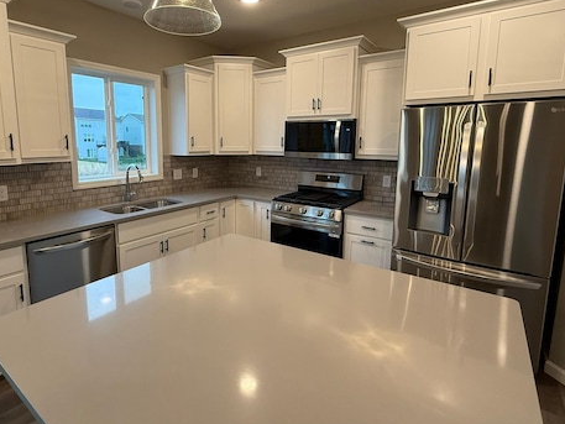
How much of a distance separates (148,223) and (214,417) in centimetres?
223

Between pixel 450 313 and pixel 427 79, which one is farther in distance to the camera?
pixel 427 79

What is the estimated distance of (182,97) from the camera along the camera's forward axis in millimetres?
3246

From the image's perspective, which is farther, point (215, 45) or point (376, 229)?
point (215, 45)

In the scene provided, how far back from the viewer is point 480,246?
7.46 ft

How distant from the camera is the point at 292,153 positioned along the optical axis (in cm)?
334

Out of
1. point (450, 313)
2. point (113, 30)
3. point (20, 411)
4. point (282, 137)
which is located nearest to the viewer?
point (450, 313)

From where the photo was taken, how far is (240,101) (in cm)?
354

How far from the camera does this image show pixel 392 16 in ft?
10.0

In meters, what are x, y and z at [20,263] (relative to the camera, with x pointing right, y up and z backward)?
(-1.61, -0.31, -1.92)

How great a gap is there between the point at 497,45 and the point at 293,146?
5.75 ft

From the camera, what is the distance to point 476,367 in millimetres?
928

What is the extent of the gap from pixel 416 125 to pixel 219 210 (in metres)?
2.01

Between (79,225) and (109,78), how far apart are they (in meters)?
1.53

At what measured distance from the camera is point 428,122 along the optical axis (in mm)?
2283

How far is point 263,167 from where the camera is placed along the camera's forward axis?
407 cm

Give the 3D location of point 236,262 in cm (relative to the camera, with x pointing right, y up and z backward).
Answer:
(-22, -23, -155)

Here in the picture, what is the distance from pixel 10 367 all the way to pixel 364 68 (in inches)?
121

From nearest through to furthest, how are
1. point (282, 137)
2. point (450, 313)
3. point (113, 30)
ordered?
point (450, 313), point (113, 30), point (282, 137)

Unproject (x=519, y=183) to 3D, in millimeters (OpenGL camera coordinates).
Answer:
(1375, 183, -2105)

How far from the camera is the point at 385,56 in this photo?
284 cm

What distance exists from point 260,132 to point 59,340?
3035 mm

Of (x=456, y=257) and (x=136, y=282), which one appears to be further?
(x=456, y=257)
